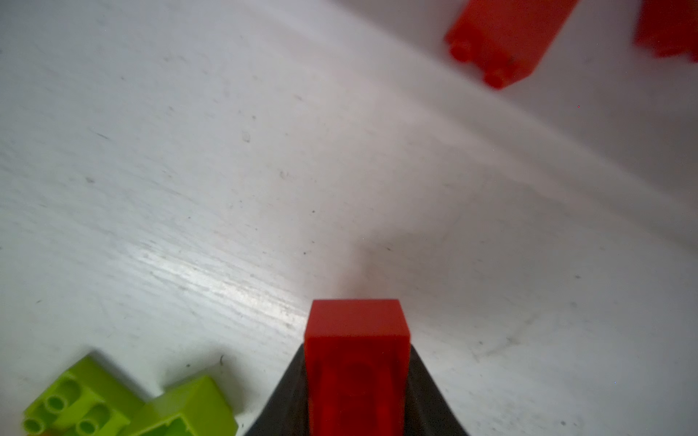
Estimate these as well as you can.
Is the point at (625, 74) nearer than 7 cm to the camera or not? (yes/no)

no

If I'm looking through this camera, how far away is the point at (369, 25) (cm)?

roughly 9.4 cm

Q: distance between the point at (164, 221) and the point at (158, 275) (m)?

roughly 0.024 m

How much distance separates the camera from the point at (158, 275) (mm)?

roughly 109 mm

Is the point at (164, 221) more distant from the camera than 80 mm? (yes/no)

yes

